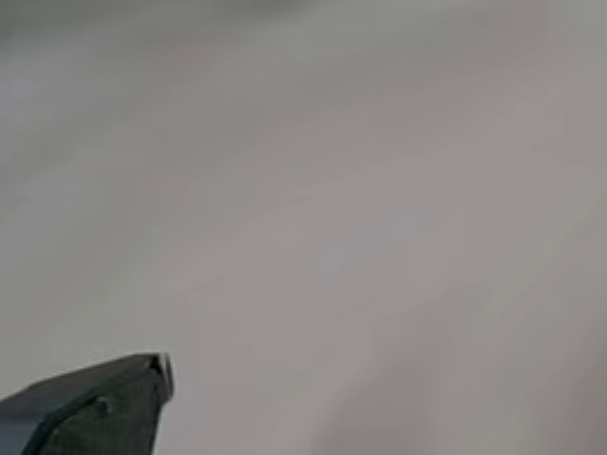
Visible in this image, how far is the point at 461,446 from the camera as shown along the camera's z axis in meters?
0.190

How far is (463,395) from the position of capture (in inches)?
7.88

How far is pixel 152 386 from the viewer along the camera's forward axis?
105mm

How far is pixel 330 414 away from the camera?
19.9cm

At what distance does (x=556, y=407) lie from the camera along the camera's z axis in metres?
0.196

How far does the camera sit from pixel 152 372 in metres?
0.106

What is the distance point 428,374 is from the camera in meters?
0.206
